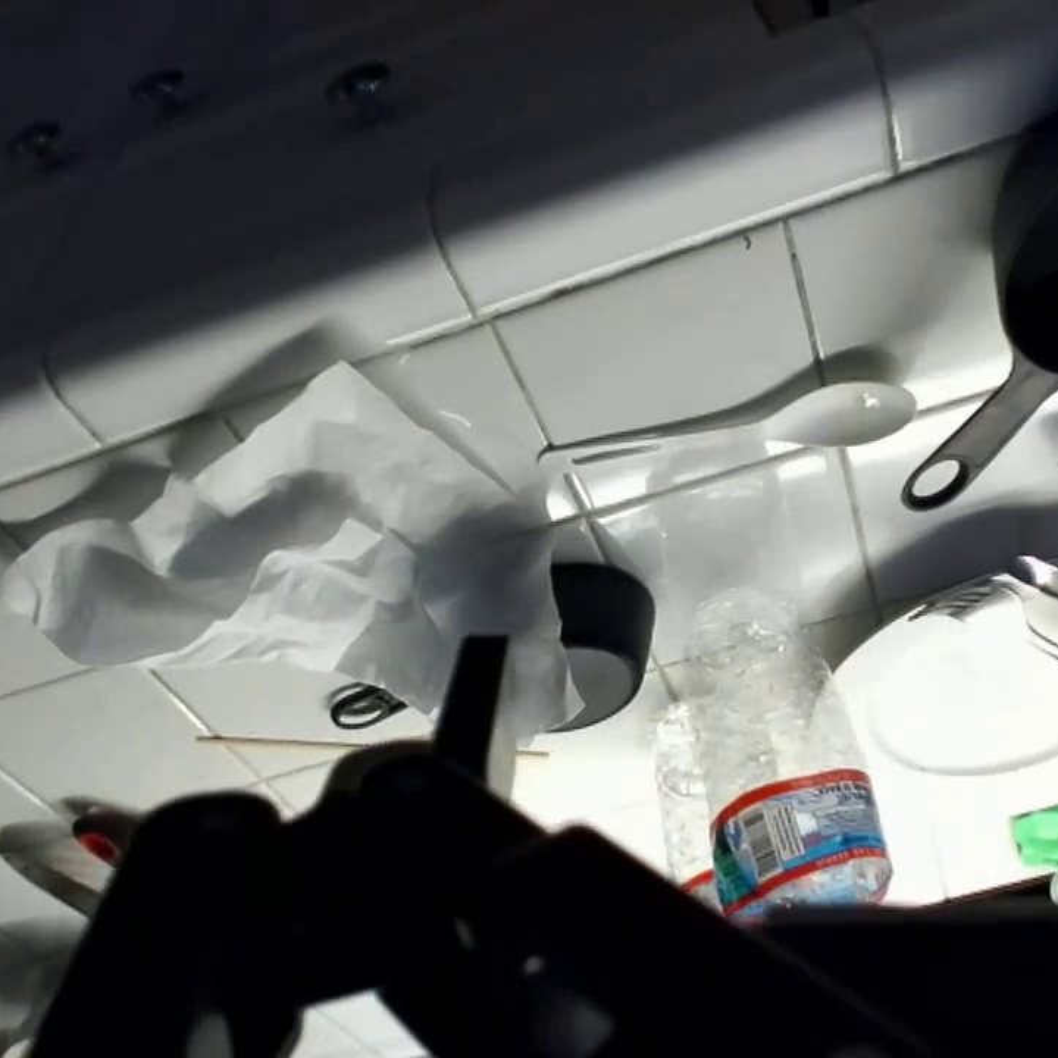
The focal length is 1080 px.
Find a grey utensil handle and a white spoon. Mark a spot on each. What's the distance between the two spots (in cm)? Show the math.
Grey utensil handle: at (1032, 384), depth ~ 37.9 cm
White spoon: at (850, 413), depth ~ 43.1 cm
Offset across the image ~ 5.3 cm
Depth offset = 43.1 - 37.9 = 5.2 cm
Straight-line distance = sqrt(offset across the image**2 + depth offset**2) = sqrt(5.3**2 + 5.2**2) = 7.4 cm
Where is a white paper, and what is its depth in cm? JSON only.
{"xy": [340, 553], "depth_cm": 46.5}
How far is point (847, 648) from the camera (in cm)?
53.8
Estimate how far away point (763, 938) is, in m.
0.086
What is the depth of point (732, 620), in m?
0.516
